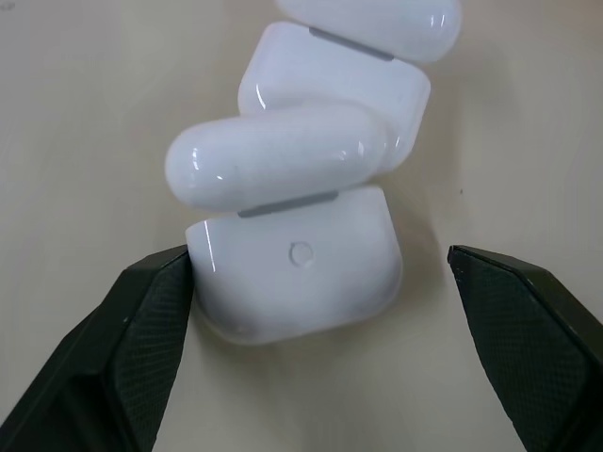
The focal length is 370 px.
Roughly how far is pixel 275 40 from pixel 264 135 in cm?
3.7

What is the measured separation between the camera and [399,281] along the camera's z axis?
0.305ft

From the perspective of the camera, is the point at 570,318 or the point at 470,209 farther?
the point at 470,209

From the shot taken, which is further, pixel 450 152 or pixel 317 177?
pixel 450 152

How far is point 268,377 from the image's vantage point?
0.294ft

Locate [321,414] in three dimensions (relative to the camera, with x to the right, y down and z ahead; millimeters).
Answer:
(5, 45, 89)

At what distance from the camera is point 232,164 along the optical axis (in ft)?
0.246

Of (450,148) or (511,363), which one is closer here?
(511,363)

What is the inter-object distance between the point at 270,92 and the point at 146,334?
6.2 cm

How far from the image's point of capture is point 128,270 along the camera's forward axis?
0.236 feet

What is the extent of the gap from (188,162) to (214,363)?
0.048m

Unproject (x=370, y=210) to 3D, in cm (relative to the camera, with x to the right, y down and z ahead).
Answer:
(1.7, -0.4, 9.3)

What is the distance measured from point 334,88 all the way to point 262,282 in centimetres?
5.1

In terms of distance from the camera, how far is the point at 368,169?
8.4 centimetres

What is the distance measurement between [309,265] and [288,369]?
0.026m

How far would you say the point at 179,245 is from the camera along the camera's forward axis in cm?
9.3

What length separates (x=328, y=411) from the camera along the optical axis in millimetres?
89

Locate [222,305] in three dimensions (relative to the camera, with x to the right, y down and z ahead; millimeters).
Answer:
(-18, 18, 87)

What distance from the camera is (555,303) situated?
0.065 meters

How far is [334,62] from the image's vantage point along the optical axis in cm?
9.6

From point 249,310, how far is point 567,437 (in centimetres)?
6.3
